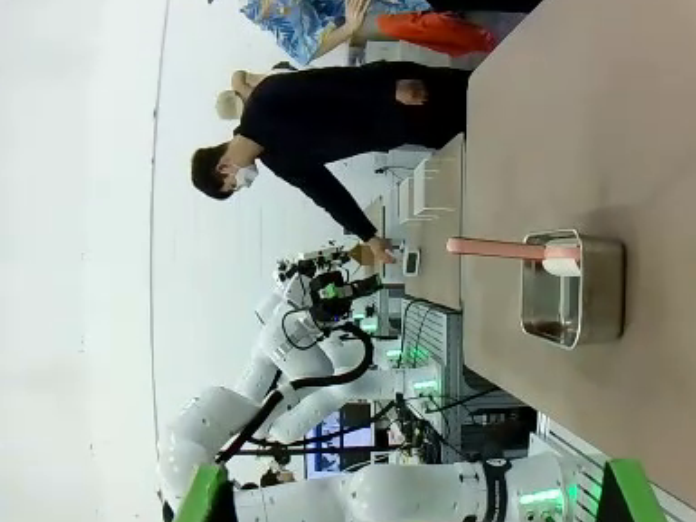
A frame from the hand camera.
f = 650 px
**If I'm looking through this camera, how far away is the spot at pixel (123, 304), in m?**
It's roughly 4.57 m from the lens.

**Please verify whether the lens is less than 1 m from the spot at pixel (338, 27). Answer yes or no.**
no

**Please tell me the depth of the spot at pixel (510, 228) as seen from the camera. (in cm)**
Approximately 103 cm.

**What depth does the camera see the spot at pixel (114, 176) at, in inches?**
Around 179 in.

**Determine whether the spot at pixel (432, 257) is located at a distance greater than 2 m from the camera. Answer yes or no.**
yes

